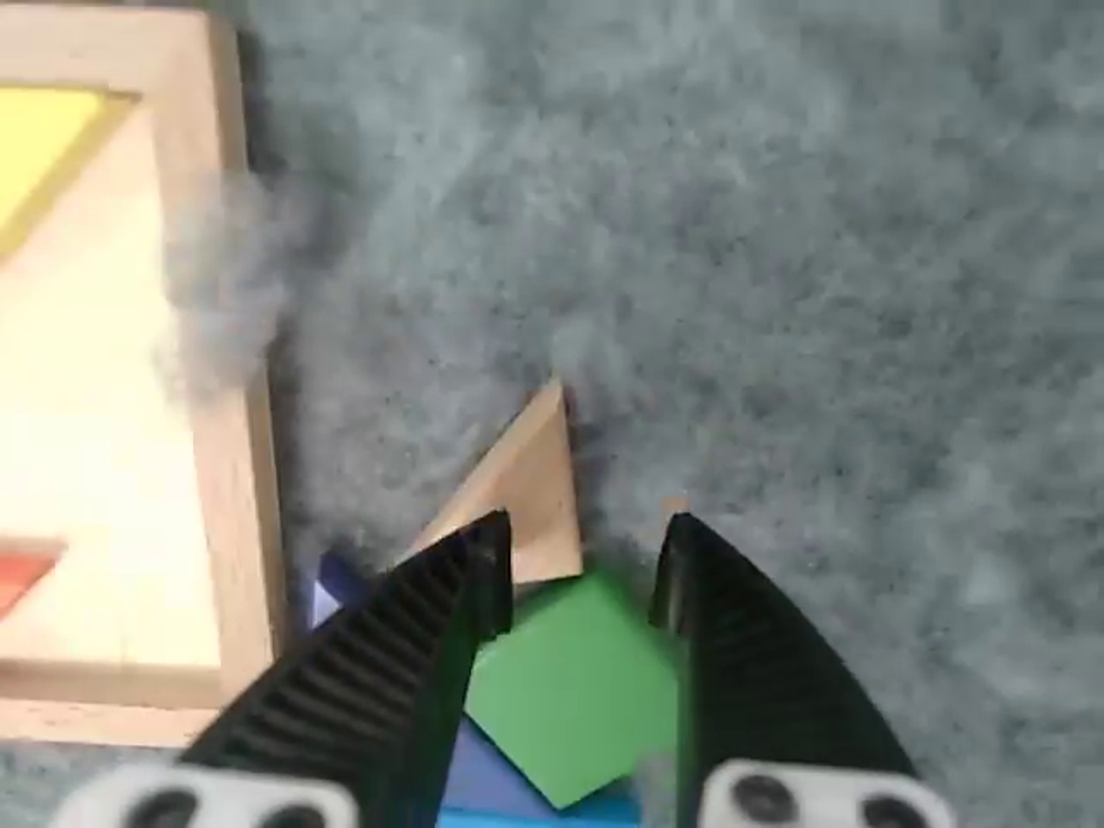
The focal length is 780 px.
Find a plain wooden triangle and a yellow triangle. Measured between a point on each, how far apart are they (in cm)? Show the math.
Plain wooden triangle: pixel (523, 478), depth ≈ 12.4 cm
Yellow triangle: pixel (56, 128), depth ≈ 10.5 cm
Offset across the image ≈ 7.9 cm
Depth offset = 12.4 − 10.5 = 1.9 cm
Distance = √(offset across the image² + depth offset²) = √(7.9² + 1.9²) = 8.1 cm
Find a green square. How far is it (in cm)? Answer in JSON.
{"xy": [573, 694], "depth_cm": 13.8}
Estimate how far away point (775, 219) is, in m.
0.117
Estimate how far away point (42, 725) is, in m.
0.139
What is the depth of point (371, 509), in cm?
13.5
